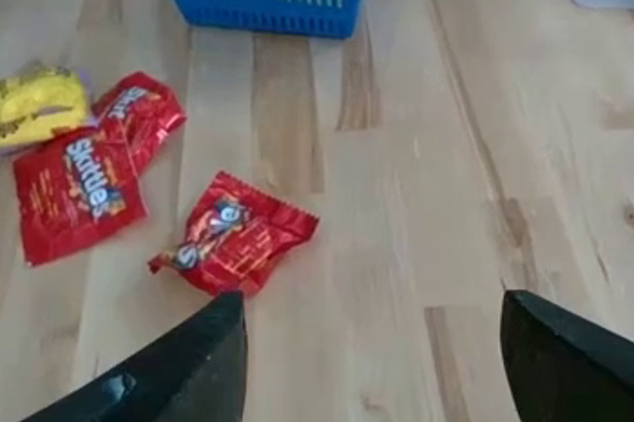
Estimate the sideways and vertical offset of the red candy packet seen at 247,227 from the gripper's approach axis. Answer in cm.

left 5.8 / down 5.8

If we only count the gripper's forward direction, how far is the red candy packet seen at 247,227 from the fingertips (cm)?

20.2

